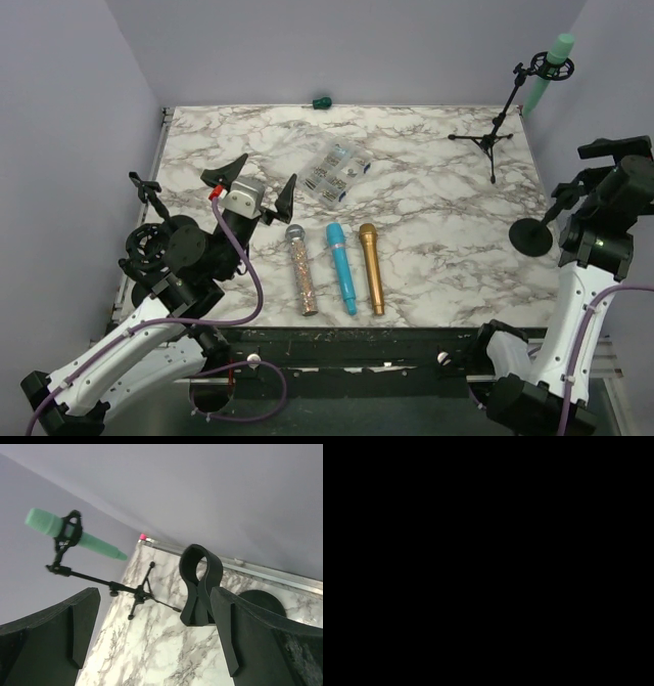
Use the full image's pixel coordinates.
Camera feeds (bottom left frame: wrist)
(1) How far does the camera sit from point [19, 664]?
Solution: 67 millimeters
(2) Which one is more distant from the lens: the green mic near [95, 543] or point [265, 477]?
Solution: the green mic near [95, 543]
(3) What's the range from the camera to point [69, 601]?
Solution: 111 millimeters
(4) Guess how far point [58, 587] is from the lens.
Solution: 604 millimeters
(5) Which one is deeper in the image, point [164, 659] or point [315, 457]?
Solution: point [164, 659]
